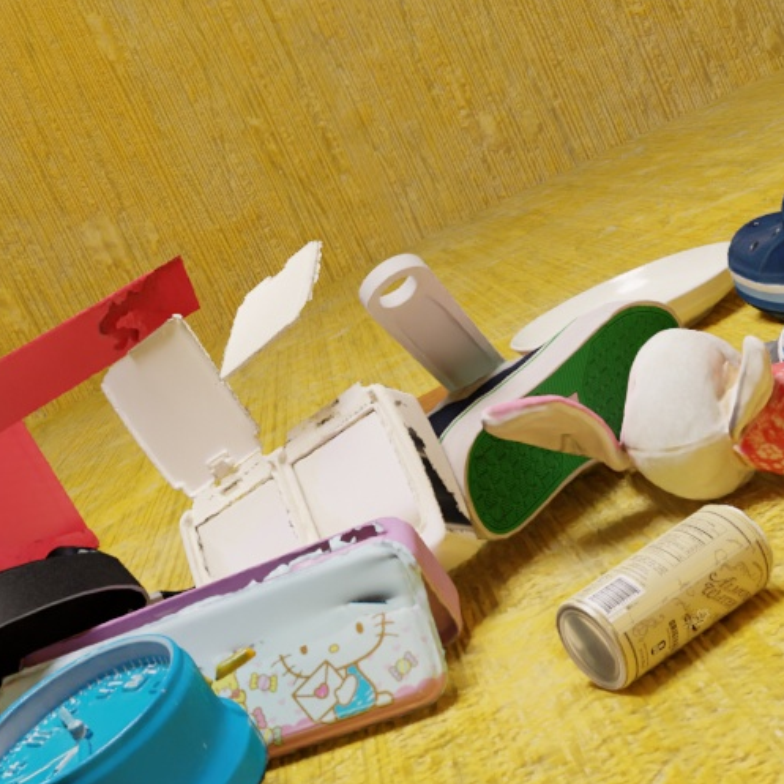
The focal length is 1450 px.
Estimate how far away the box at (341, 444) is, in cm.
71.4
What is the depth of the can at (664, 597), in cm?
54.7
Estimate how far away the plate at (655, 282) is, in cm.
107.8
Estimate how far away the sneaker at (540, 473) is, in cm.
78.6
